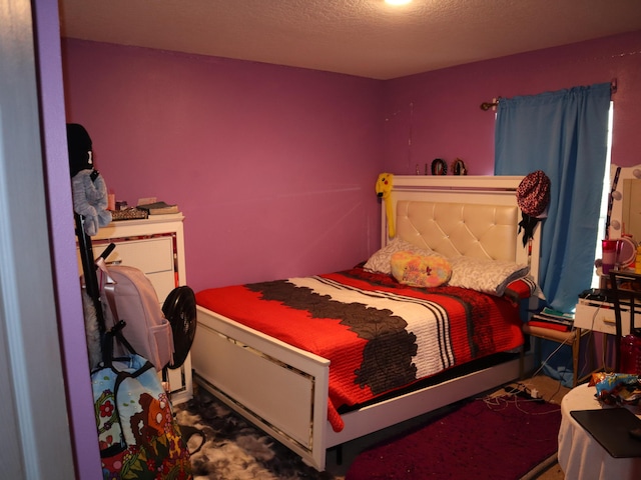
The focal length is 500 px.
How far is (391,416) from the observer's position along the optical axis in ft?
9.55

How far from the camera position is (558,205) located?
365 cm

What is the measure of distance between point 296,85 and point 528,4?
83.7 inches

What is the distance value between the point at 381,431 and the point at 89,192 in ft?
7.60

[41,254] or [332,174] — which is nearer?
[41,254]

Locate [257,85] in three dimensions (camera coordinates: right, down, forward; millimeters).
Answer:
(-508, -1256, 4074)

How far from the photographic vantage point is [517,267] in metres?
3.69

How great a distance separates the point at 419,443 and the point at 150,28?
2.95m

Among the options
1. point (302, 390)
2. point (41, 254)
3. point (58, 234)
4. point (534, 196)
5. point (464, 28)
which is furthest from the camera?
point (534, 196)

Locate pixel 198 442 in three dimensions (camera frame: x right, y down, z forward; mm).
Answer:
(-700, 1167, 2889)

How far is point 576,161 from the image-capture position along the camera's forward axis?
357 cm

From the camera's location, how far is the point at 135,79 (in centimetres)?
349

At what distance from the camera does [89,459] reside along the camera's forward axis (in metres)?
1.14

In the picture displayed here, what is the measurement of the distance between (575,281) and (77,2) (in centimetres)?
359

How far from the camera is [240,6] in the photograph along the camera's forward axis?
2.63 meters

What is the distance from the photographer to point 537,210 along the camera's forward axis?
3.69 meters

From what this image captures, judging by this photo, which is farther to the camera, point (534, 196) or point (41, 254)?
point (534, 196)

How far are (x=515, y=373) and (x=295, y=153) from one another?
8.19 feet

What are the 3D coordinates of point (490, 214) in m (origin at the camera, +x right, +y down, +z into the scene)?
(1.35, -0.20, 4.00)

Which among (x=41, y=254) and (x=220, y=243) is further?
(x=220, y=243)

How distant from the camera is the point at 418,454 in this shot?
279 centimetres

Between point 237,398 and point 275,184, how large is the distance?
1854 millimetres

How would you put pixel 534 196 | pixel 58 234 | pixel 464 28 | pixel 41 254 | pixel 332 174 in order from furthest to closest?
pixel 332 174 > pixel 534 196 > pixel 464 28 > pixel 58 234 > pixel 41 254
